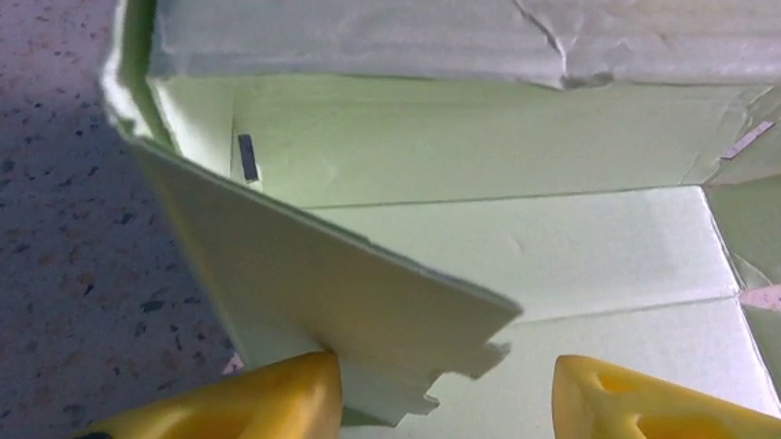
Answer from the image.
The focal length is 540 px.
The paper box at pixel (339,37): nearer than 40 mm to the end effector's fingertips? Return a boolean. false
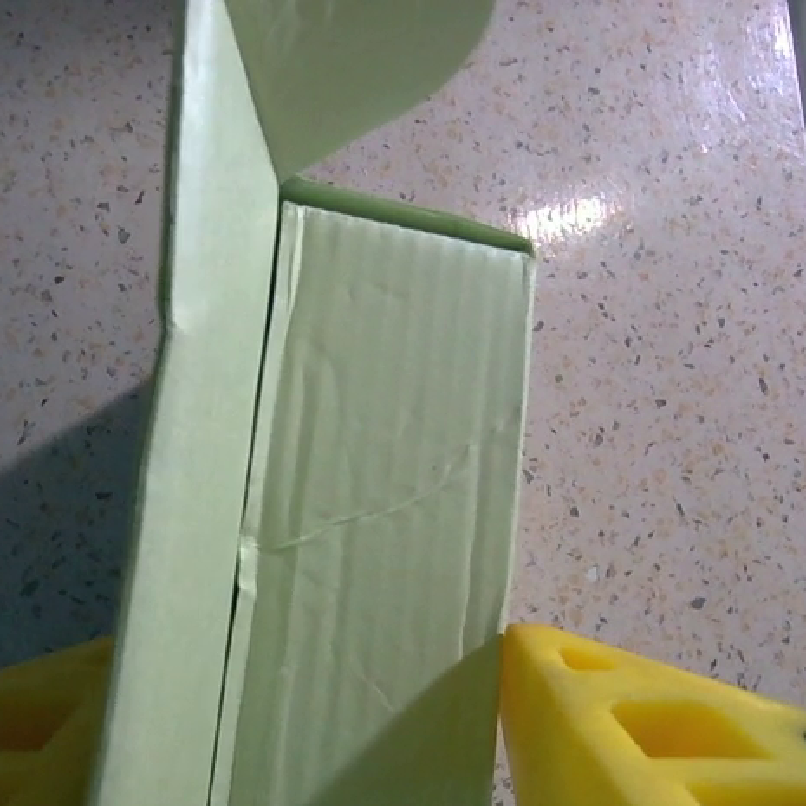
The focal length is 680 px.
The paper box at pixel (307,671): nearer than 25 mm to the end effector's fingertips? Return a boolean. true
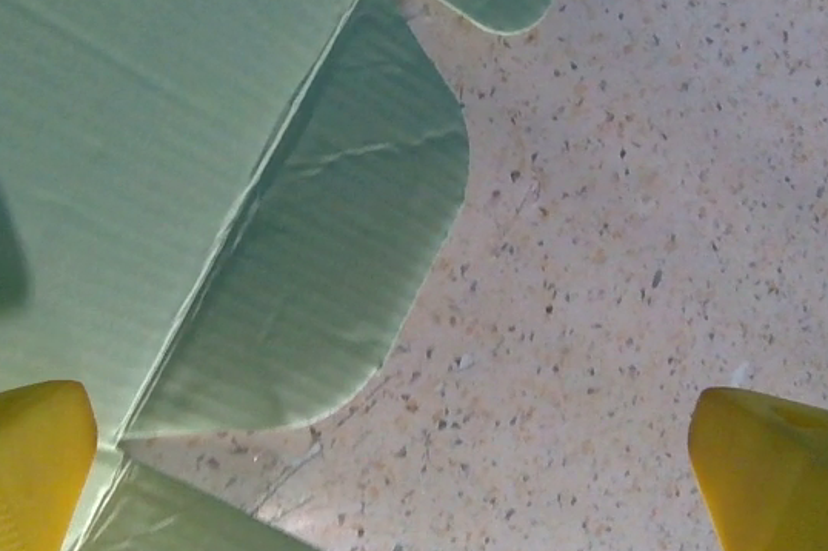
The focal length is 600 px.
The paper box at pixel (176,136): nearer than 27 mm to the end effector's fingertips? Return a boolean. false
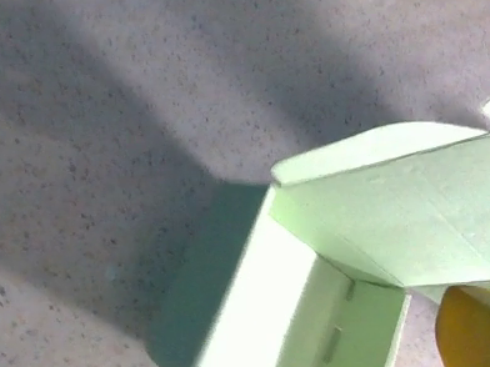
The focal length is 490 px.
The paper box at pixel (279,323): nearer than 100 mm to the end effector's fingertips? Return a boolean. false
